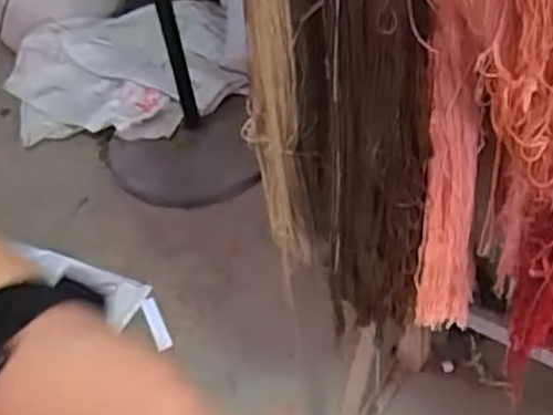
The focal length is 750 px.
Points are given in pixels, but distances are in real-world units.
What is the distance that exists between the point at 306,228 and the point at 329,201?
128 millimetres

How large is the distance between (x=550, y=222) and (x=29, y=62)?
1751 mm

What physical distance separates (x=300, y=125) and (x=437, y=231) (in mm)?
190

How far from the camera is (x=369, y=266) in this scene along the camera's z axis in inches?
32.32

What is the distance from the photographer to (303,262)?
95.6 centimetres

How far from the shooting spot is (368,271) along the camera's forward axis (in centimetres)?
82.6

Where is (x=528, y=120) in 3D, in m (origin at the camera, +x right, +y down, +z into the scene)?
(0.196, -0.068, 0.563)

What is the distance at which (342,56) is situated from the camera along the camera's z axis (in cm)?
68.3

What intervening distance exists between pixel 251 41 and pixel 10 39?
5.210 ft

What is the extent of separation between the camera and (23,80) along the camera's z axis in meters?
2.122

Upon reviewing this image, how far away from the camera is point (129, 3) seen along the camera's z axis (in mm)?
2042

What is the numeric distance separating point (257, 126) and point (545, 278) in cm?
33.8

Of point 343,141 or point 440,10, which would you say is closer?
point 440,10

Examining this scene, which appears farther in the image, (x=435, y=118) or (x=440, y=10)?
(x=435, y=118)

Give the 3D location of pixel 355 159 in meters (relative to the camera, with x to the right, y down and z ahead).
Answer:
(0.079, -0.047, 0.733)

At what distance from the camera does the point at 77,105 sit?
79.39 inches

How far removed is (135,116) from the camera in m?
1.891

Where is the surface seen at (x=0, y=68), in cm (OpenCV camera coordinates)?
(-75.8, -39.2, 215.1)

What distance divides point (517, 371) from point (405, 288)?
0.424 m

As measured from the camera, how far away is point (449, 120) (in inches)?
27.55
